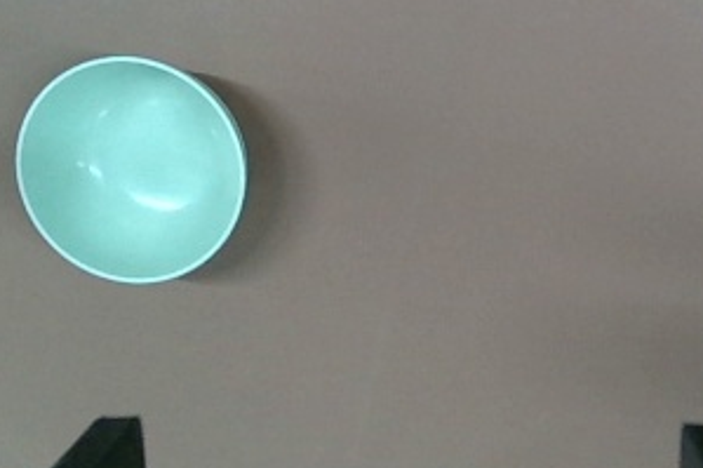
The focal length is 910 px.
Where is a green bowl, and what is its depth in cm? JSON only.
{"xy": [128, 149], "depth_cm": 57.6}
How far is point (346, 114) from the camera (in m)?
0.572
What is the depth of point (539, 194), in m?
0.576
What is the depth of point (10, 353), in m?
0.607
